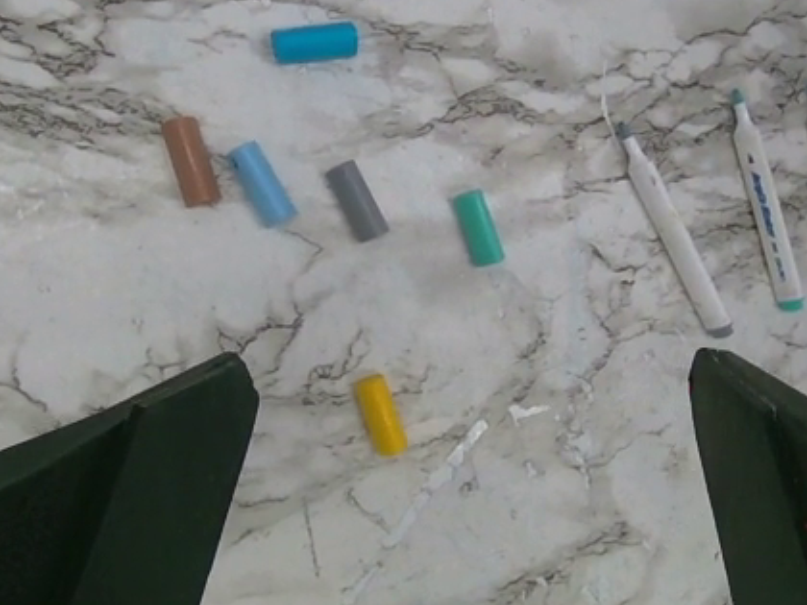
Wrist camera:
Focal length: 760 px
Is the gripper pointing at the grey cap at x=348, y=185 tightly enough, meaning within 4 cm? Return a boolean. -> false
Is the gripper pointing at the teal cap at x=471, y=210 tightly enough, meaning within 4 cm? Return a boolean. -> false
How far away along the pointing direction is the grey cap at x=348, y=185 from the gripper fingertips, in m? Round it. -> 0.13
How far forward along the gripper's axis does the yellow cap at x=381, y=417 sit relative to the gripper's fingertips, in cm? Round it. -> 6
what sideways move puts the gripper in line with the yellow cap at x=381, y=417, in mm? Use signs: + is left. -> 41
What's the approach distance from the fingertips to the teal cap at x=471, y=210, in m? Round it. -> 0.13
